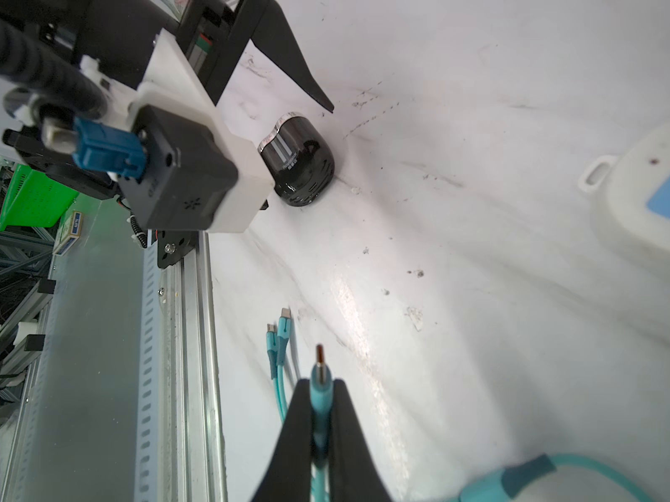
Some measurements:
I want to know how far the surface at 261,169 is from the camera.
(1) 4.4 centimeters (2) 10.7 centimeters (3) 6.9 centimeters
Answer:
2
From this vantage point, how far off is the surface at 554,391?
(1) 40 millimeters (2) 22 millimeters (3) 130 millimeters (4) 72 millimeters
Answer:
3
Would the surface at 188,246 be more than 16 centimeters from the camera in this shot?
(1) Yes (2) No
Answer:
1
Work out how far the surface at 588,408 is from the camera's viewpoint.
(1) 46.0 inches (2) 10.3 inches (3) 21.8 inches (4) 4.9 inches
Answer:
4
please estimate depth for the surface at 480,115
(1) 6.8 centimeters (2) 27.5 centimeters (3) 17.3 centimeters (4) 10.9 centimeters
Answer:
3
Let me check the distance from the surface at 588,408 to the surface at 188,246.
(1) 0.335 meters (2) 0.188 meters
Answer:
1
